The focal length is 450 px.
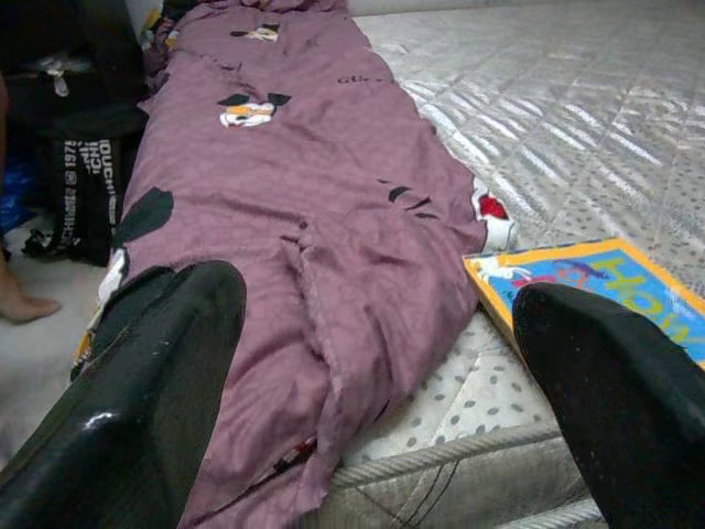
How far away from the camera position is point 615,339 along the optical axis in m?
0.068

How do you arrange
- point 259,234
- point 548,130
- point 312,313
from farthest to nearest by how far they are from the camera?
1. point 548,130
2. point 259,234
3. point 312,313

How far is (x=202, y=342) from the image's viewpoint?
0.077 metres

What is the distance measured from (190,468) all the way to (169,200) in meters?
0.476

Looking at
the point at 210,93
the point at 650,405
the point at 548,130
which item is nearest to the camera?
the point at 650,405

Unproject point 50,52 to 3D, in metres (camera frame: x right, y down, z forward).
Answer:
(-0.621, -0.434, 0.914)

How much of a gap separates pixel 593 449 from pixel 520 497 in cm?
26.7

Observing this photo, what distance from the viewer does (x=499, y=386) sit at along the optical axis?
323mm

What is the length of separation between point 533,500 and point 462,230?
227 mm

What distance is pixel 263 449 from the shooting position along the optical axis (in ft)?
0.826

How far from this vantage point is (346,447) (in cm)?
28.9

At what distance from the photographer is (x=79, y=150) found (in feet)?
3.115

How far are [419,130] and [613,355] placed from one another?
580mm

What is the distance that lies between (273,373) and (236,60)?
79.2 centimetres

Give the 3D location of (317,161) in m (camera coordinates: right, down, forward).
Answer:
(-0.046, -0.129, 0.562)

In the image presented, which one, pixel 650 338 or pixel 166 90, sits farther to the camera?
pixel 166 90

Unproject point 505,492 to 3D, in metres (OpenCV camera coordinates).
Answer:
(0.100, 0.151, 0.294)

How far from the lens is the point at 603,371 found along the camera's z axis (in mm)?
70

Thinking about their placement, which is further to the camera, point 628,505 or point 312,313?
point 312,313

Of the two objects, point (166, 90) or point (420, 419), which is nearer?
point (420, 419)

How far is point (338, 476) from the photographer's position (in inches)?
10.77

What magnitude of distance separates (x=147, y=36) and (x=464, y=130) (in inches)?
37.97

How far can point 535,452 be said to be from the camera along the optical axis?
29.3 centimetres
